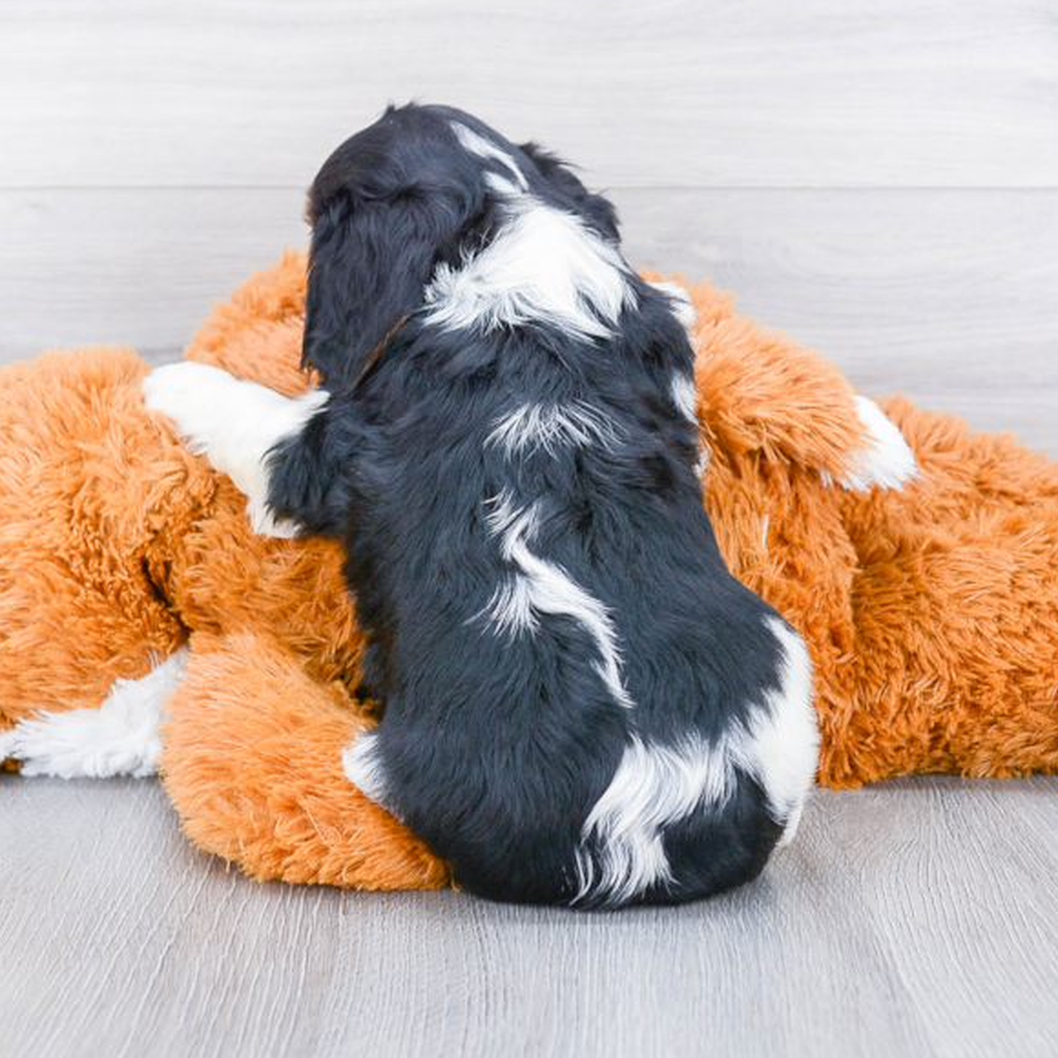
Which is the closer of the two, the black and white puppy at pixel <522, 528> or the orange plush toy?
I'd say the black and white puppy.
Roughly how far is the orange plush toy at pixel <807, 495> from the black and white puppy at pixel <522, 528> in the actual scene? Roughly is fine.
Around 17 centimetres.
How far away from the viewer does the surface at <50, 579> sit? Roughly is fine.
I'd say 78 centimetres.
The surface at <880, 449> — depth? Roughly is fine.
Approximately 77 centimetres.
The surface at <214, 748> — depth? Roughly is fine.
That's 71 centimetres.
